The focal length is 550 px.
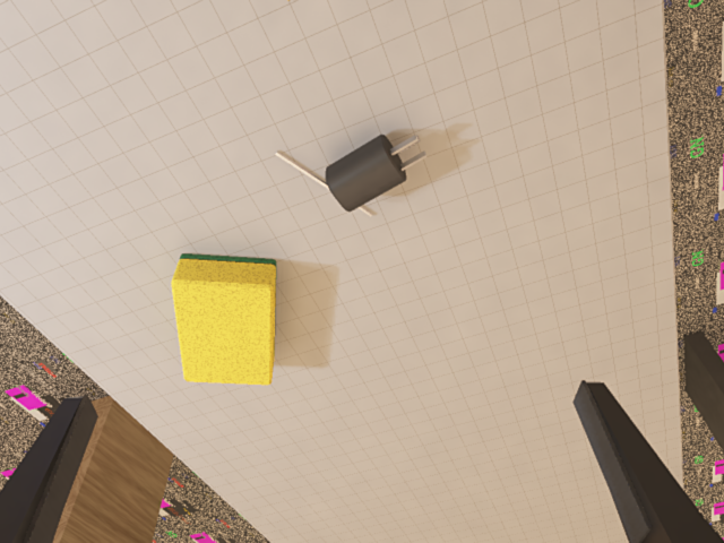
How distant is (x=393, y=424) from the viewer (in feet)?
1.841

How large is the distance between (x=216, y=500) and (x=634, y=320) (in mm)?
1703

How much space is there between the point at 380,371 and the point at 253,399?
125mm

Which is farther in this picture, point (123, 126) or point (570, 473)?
point (570, 473)

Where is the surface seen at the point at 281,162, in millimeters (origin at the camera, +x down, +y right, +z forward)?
(-73, -54, 371)

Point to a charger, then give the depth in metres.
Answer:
(369, 171), 0.344 metres

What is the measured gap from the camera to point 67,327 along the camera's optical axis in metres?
0.458

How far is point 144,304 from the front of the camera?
1.463 feet

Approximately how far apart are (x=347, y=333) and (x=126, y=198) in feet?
0.675

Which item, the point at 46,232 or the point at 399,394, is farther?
the point at 399,394

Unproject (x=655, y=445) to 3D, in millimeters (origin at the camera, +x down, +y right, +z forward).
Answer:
(187, 317, 603)

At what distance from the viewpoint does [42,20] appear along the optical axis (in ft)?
1.014

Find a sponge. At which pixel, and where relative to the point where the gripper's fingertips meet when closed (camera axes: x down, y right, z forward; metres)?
(225, 318), offset (0.008, -0.097, 0.293)

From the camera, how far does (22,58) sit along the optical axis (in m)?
0.321

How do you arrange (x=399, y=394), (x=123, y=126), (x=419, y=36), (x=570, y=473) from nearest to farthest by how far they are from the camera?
1. (x=419, y=36)
2. (x=123, y=126)
3. (x=399, y=394)
4. (x=570, y=473)

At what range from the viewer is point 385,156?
0.340 meters

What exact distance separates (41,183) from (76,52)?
0.100 meters

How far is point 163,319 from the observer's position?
457 mm

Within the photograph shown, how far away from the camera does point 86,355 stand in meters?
0.480
